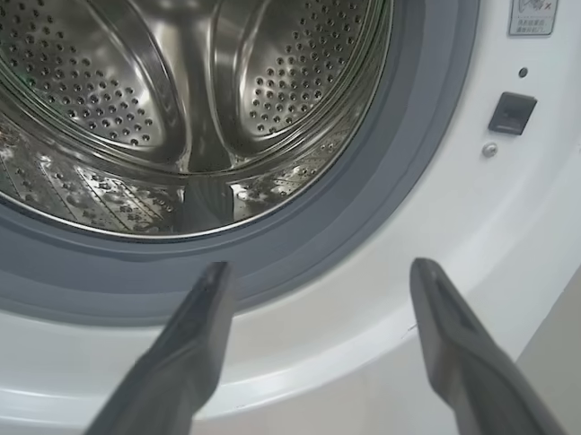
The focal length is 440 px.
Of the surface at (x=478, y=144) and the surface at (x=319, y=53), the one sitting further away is the surface at (x=319, y=53).
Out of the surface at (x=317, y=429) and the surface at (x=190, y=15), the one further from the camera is the surface at (x=190, y=15).
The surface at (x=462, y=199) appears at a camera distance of 27 cm.
